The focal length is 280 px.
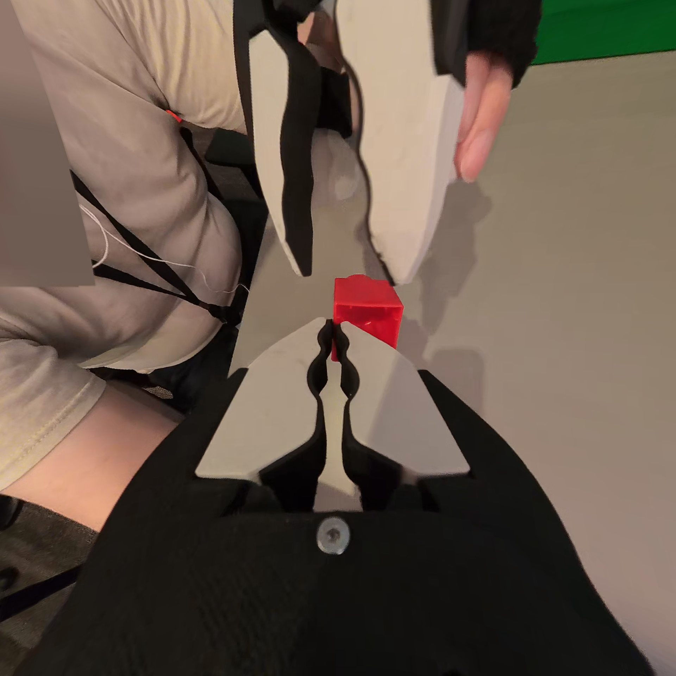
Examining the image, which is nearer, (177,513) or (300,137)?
(177,513)

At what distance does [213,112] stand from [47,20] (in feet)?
0.424

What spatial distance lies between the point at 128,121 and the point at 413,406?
386 millimetres

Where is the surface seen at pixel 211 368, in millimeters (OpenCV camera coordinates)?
(-215, 52, 484)

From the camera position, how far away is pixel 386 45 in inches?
2.85

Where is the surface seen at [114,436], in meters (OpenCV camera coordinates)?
(-0.184, 0.081, 0.234)

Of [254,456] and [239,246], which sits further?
[239,246]

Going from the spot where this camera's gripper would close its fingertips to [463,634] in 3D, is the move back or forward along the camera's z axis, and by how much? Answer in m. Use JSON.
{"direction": "back", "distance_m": 0.105}

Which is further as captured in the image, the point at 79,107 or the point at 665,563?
the point at 79,107

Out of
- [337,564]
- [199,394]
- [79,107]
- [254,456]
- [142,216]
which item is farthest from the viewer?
[199,394]

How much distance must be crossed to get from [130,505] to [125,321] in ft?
1.142

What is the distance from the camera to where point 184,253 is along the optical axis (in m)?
0.387

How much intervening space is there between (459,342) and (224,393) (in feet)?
0.834

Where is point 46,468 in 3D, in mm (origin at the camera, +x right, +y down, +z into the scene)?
(-211, 95, 206)

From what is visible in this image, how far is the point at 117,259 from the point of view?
30.8 cm

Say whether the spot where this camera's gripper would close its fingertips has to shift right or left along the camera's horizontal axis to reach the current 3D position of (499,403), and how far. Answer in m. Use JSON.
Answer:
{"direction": "right", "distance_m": 0.153}

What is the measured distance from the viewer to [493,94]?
0.303 feet

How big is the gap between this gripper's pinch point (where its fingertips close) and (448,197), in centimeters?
26.4

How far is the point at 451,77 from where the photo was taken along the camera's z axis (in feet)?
0.224

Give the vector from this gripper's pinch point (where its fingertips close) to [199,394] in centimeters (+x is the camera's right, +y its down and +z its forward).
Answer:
(-23.7, 10.4, 34.2)

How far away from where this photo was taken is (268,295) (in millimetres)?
346

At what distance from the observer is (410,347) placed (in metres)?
0.295

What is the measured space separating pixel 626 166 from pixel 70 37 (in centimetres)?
51.4

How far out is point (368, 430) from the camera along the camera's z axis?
2.93 inches

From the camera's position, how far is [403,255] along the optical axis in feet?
0.302

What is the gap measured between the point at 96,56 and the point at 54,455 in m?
0.331

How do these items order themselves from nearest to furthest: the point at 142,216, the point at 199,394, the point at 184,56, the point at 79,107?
the point at 79,107 → the point at 184,56 → the point at 142,216 → the point at 199,394
